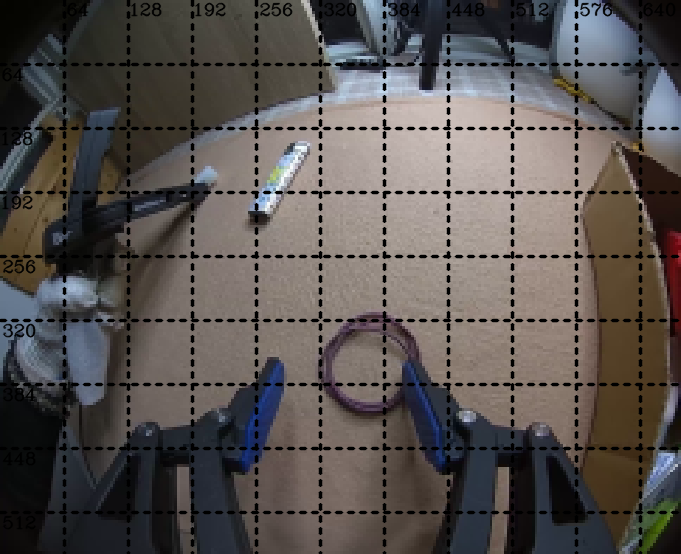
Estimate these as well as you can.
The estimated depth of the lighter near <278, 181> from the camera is 0.196 m.
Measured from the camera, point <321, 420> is 0.133 m away.
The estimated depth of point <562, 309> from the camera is 0.109 m.
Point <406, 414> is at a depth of 0.121 m.
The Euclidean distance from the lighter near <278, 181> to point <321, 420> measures 0.178 m.
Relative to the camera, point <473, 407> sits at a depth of 0.112 m.
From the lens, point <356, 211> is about 0.172 m away.
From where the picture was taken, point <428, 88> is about 0.204 m away.
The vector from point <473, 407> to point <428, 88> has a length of 0.292 m.
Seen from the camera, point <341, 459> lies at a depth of 0.122 m.
